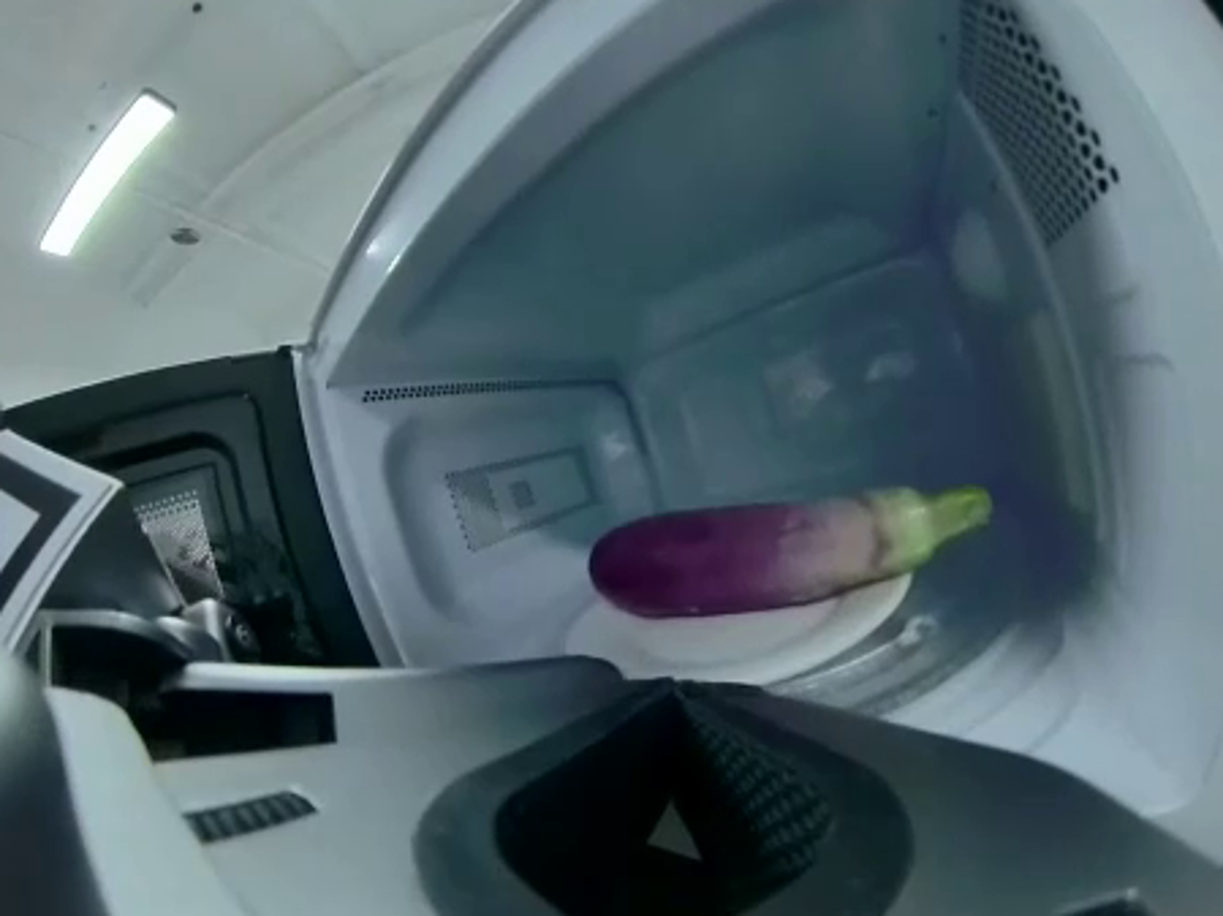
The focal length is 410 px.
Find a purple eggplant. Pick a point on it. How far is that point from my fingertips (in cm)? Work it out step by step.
Where the fingertips would meet: at (648, 669), depth ≈ 10.7 cm
Purple eggplant: at (746, 558), depth ≈ 15.2 cm
Ahead = object depth - fingertip depth = 15.2 - 10.7 = 4.5 cm
Right of the fingertips ≈ 3.4 cm
Down from the fingertips ≈ -2.2 cm
Straight-line distance = √(ahead² + right² + down²) = √(4.5² + 3.4² + (-2.2)²) = 6.1 cm
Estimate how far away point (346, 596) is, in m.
0.172
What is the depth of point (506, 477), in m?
0.292
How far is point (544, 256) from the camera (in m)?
0.149
